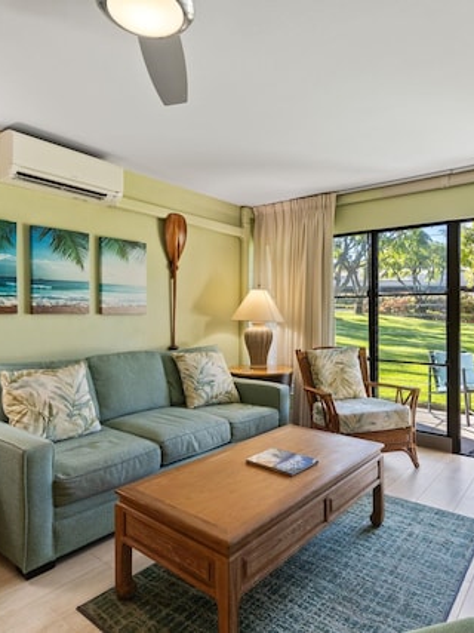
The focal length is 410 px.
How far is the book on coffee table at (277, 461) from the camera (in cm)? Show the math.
Opposite edges: (246, 461), (317, 463)
Actual span ≈ 34.6 cm
Span in the image = sqrt((317 - 246)^2 + (463 - 461)^2) = 71 px
Depth = focal length * actual span / span in the image = 410 * 34.6 / 71 = 199.8 cm
